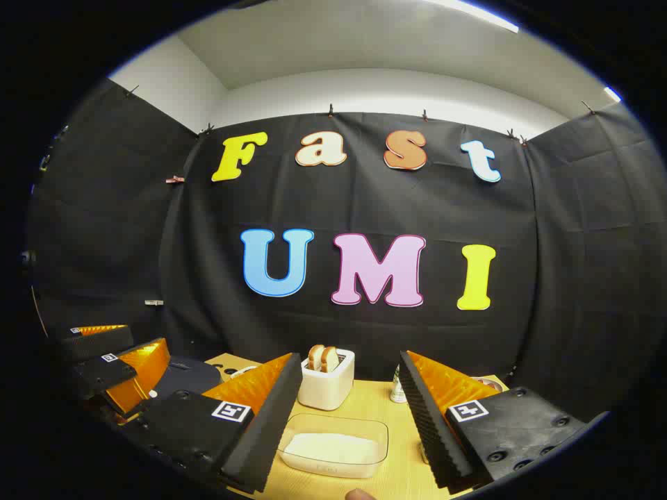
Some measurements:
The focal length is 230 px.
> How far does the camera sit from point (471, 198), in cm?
Roughly 85.7 cm.
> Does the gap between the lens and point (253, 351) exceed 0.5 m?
Yes.
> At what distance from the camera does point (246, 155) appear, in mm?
Depth: 990 mm.
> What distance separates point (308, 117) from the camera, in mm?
Roughly 1047 mm.
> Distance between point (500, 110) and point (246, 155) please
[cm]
Somewhere around 179.6 cm.
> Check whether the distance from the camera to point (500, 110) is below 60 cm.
No.
